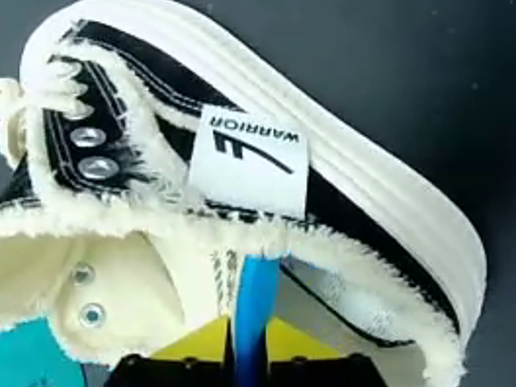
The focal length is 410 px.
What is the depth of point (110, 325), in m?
0.143
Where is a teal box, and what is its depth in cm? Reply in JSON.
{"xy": [32, 384], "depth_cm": 40.9}
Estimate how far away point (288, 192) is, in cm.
10.9
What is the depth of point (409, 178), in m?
0.126
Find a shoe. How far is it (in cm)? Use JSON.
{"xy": [120, 69], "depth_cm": 14.9}
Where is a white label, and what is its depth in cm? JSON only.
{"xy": [249, 159], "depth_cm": 11.5}
